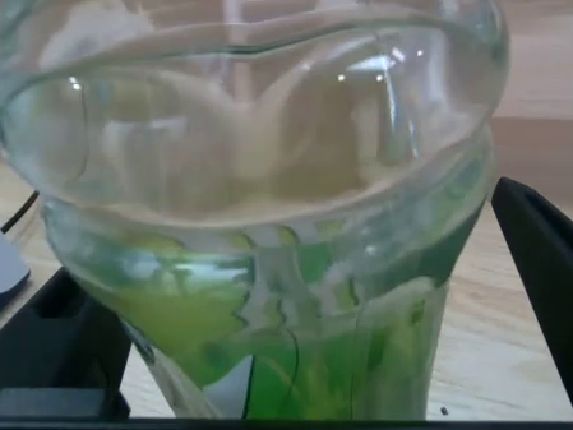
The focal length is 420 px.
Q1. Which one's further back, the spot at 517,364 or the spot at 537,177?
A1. The spot at 537,177.

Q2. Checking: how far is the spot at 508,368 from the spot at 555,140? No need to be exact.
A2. About 206 millimetres.

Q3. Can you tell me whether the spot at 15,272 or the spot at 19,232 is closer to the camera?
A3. The spot at 15,272.

